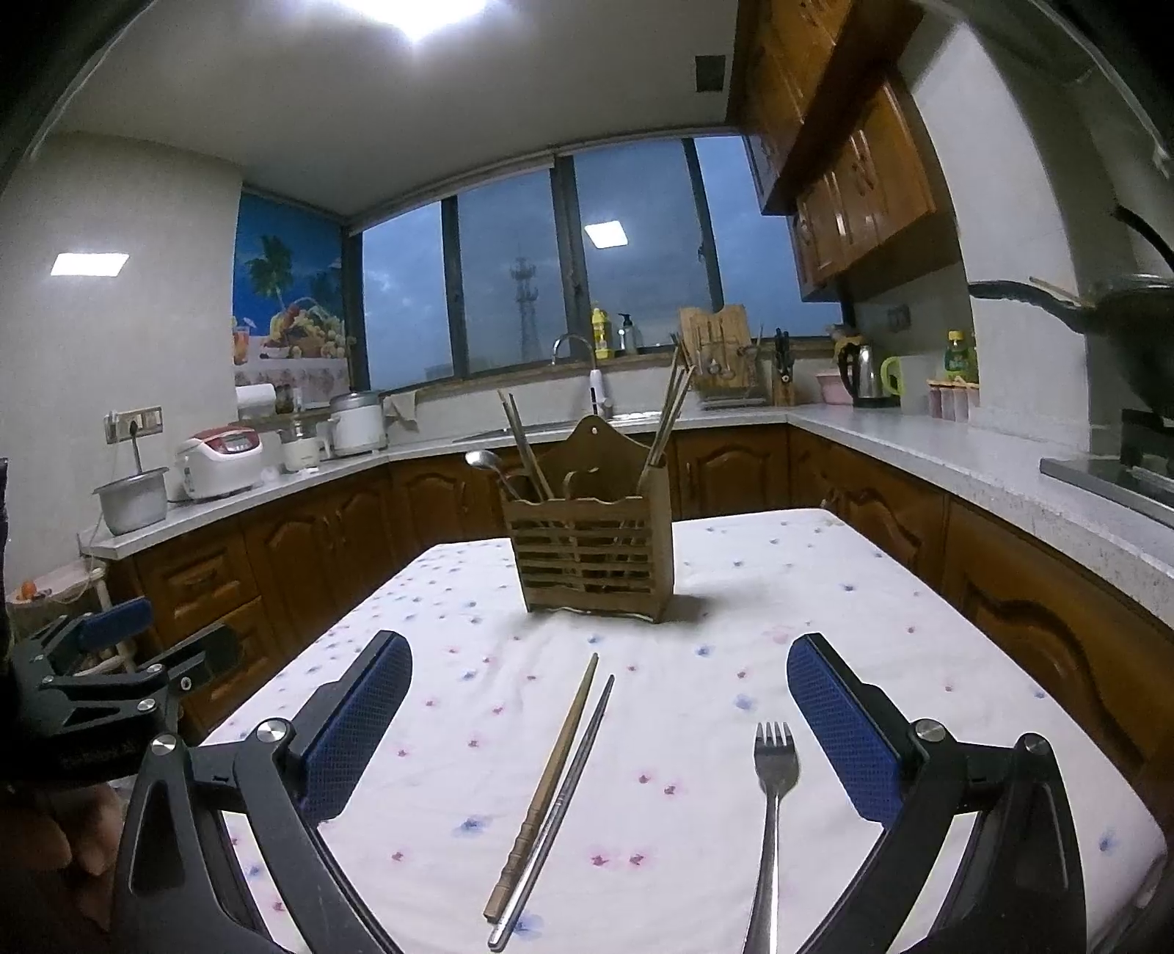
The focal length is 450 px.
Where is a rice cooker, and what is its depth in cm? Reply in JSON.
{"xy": [356, 415], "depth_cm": 177.8}
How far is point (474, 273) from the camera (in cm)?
208.2
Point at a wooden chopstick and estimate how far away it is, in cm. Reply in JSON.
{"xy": [544, 793], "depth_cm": 21.3}
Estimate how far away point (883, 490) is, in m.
0.622
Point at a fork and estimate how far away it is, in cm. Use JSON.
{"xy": [776, 759], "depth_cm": 21.0}
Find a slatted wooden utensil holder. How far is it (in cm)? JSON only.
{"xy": [601, 551], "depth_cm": 40.2}
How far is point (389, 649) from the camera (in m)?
0.097
